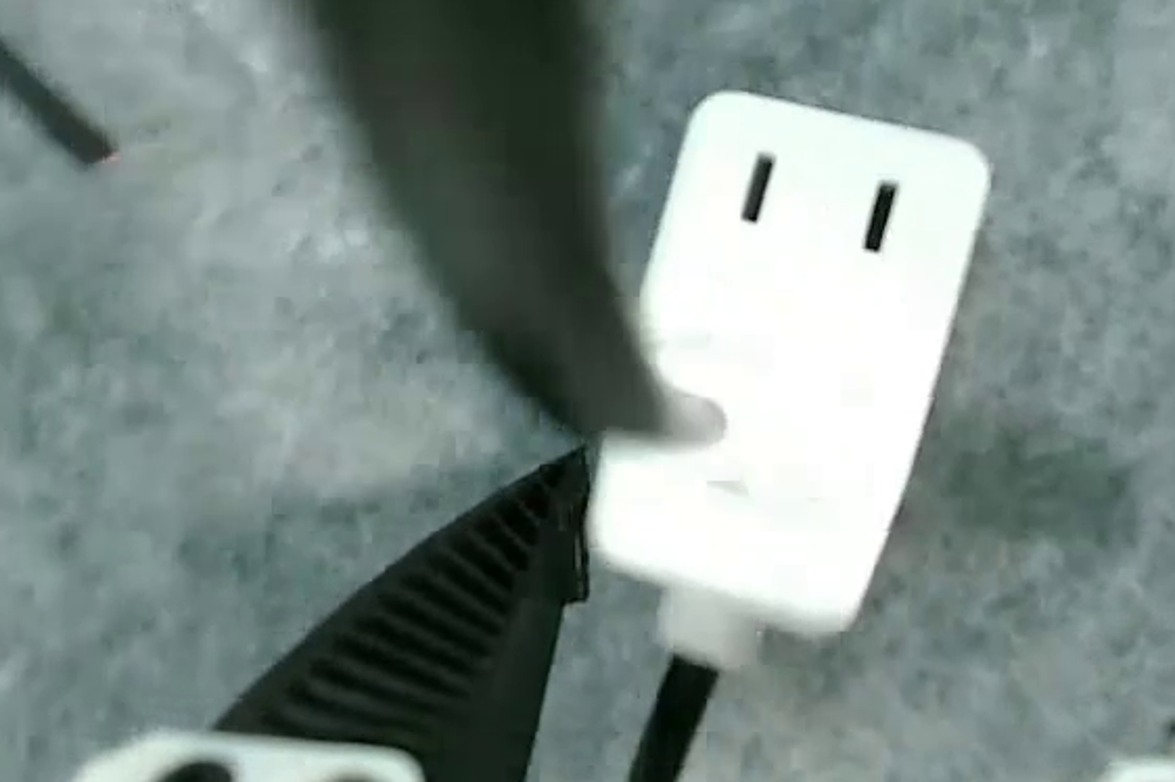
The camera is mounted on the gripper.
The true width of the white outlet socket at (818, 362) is 3 cm.
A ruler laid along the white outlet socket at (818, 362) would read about 5 cm.
